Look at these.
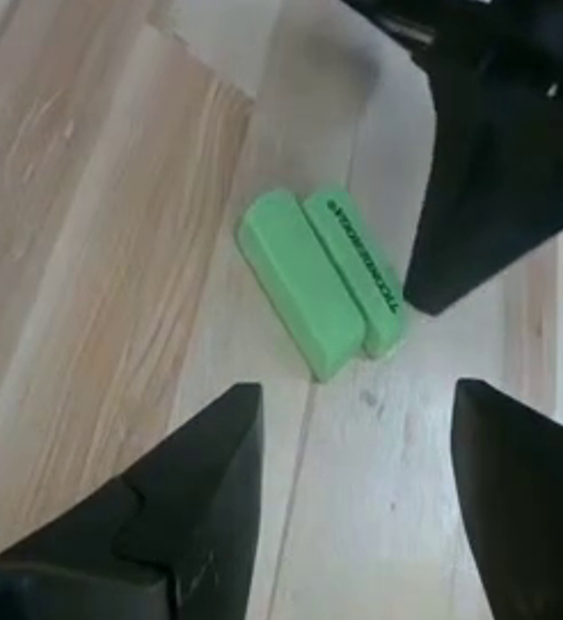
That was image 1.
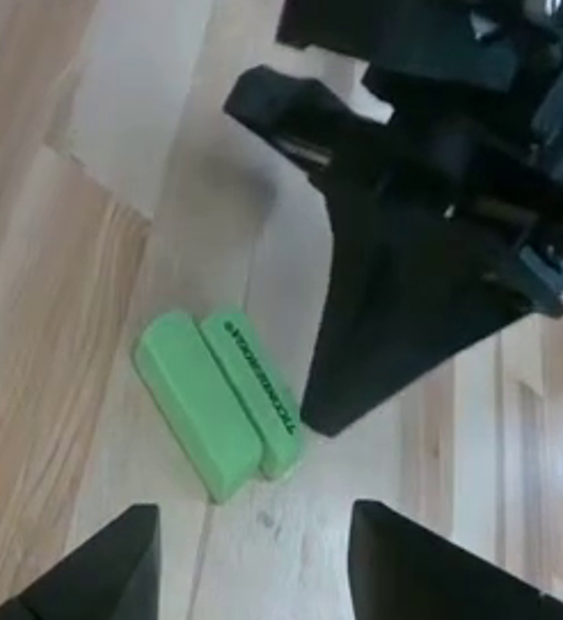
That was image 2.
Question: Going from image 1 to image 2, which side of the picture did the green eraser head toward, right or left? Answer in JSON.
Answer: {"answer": "left"}

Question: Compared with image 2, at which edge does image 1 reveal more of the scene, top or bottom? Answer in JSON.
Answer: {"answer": "bottom"}

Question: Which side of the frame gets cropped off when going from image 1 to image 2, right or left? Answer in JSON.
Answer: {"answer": "left"}

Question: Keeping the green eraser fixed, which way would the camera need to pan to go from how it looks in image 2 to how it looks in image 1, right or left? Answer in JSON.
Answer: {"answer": "left"}

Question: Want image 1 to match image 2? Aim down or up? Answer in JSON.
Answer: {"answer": "up"}

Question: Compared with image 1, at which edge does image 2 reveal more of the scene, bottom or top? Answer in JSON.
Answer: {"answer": "top"}

